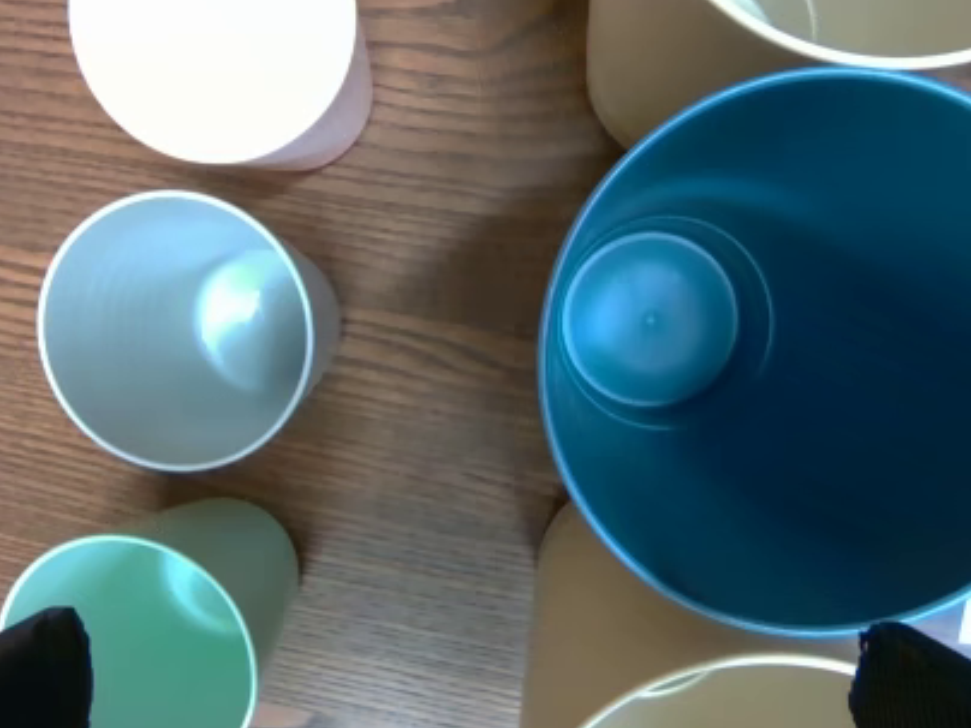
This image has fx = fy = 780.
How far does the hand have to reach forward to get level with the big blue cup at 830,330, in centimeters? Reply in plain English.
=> Along the tool axis, the big blue cup at 830,330 sits beyond the tool tip by 12.6 centimeters.
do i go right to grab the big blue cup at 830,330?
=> yes
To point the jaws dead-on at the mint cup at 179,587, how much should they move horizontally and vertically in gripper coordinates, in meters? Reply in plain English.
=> The sideways and vertical offset from the gripper's axis to the mint cup at 179,587 is 0.117 meters left and 0.137 meters down.
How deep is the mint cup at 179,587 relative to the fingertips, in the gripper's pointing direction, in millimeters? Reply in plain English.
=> The approach-axis offset between the TCP and the mint cup at 179,587 is 165 millimeters.
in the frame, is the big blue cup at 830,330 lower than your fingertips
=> No.
